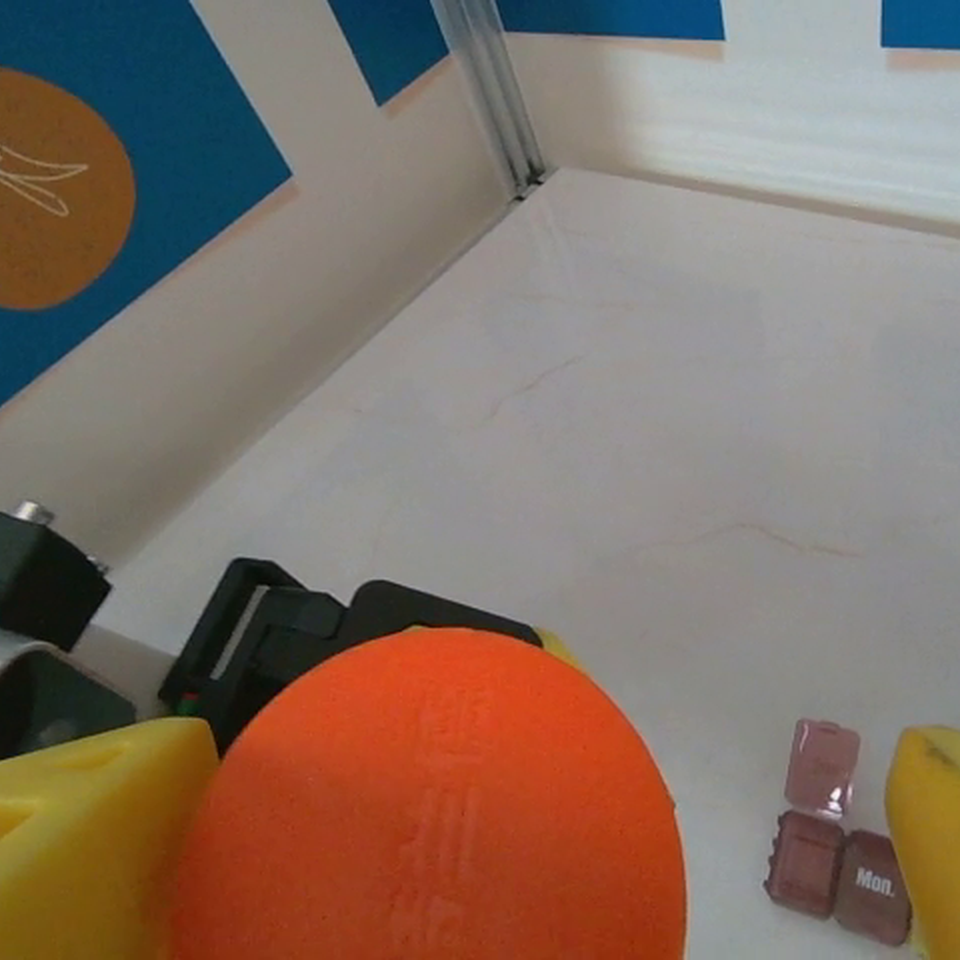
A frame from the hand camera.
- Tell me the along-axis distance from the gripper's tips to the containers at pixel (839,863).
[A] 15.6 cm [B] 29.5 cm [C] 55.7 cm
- A
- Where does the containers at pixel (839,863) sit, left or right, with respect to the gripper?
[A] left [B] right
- B
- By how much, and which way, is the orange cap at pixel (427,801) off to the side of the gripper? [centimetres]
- left: 1.2 cm
